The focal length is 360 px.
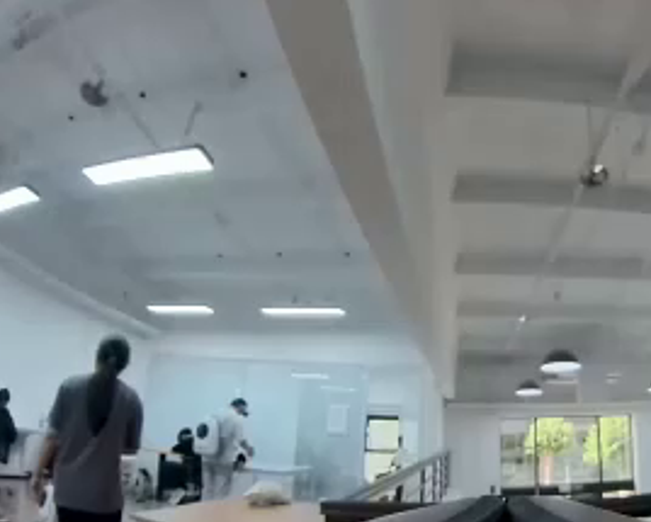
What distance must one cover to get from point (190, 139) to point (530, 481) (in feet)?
21.801

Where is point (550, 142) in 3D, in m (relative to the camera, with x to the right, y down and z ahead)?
(1.899, -1.163, 2.849)

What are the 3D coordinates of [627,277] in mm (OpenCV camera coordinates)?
(4035, 113, 3858)

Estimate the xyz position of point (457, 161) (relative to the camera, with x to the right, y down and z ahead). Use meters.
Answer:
(1.214, -1.007, 3.427)

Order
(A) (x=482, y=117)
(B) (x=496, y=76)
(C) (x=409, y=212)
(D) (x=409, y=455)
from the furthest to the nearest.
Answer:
(D) (x=409, y=455), (A) (x=482, y=117), (B) (x=496, y=76), (C) (x=409, y=212)

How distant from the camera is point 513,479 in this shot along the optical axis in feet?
15.765

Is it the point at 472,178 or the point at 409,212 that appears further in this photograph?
the point at 472,178

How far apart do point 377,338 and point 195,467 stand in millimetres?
3500

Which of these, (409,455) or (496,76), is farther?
(409,455)

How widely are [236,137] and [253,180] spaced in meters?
0.654

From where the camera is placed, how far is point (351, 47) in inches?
38.48

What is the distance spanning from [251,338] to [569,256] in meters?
5.228

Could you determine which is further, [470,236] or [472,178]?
[470,236]

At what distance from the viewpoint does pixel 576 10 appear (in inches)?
69.66

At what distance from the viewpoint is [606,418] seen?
4.605 meters

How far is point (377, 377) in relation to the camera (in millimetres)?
6042

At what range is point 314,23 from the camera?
3.078ft

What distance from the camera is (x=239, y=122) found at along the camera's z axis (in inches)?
140.61

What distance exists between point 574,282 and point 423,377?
2961 mm

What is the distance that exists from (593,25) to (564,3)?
260mm

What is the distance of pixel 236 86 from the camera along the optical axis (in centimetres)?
318.8

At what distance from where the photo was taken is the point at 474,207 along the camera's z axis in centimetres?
389.8

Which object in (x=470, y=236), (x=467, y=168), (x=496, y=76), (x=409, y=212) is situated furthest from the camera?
(x=470, y=236)
